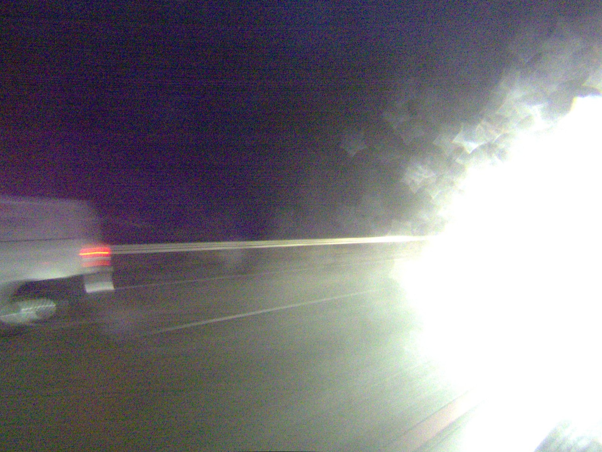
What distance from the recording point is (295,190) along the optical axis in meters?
25.9

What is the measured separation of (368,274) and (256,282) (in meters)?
3.58

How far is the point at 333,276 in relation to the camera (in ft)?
35.1

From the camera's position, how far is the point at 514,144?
71401 millimetres

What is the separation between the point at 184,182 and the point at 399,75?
23.6m

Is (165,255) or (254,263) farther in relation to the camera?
(165,255)

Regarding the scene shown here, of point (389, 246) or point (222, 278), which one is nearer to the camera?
point (222, 278)

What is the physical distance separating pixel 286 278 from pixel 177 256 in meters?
7.62

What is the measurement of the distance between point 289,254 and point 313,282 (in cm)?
766

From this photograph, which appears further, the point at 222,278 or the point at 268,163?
the point at 268,163

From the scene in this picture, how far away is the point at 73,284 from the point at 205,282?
4.12m

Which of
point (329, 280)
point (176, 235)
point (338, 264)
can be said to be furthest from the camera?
point (176, 235)

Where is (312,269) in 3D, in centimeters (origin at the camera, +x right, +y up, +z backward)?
(37, -135, -1217)

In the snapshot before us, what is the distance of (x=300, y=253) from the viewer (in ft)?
58.0

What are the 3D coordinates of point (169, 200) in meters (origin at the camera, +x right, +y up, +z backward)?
(-8.44, 1.54, -23.54)

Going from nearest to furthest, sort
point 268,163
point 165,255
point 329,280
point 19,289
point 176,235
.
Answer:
point 19,289
point 329,280
point 165,255
point 176,235
point 268,163

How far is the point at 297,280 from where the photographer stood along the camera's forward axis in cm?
995

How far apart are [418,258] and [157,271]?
35.1ft

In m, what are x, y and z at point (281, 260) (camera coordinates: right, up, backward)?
(-0.85, -1.50, -16.71)

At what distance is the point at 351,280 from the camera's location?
9900mm

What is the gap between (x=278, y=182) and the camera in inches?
1115

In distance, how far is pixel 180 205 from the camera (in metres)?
22.3

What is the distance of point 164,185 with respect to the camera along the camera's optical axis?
24069mm
